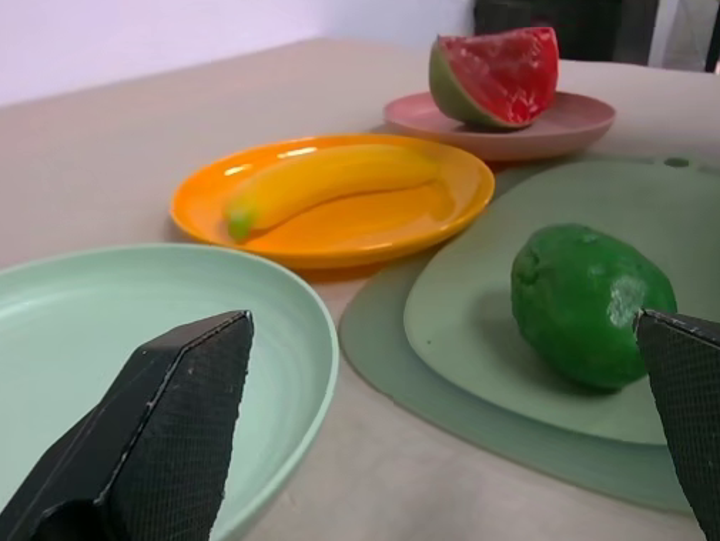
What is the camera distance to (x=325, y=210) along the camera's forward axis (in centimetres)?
34.8

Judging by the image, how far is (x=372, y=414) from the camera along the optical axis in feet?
0.661

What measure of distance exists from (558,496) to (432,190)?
0.753ft

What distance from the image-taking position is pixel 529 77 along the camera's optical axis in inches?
18.34

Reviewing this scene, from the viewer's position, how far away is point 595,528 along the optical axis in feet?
0.508

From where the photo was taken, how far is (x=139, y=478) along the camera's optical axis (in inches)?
2.46

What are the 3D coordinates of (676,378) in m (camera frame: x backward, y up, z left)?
(-0.084, -0.017, -0.050)

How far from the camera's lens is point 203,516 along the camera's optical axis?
0.256 feet

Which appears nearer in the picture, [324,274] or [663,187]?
[324,274]

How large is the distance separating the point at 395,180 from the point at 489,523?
0.250m

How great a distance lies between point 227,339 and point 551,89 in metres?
0.467

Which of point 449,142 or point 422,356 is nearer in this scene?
point 422,356

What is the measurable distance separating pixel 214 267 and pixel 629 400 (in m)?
0.186

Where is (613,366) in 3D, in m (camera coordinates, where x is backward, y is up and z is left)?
(-0.176, -0.031, -0.082)

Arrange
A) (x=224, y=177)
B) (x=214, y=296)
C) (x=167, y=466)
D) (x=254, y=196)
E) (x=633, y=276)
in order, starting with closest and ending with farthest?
(x=167, y=466) < (x=633, y=276) < (x=214, y=296) < (x=254, y=196) < (x=224, y=177)

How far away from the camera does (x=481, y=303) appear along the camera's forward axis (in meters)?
0.248

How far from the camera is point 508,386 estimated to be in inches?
8.01

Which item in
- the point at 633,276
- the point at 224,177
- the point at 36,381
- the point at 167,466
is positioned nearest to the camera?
the point at 167,466

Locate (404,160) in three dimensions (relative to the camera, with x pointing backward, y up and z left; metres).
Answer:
(-0.390, 0.076, -0.031)

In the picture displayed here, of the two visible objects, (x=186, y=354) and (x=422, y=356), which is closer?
(x=186, y=354)

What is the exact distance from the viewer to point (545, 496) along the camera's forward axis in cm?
16.6

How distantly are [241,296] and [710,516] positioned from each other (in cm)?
20.7

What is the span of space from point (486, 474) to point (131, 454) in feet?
0.455
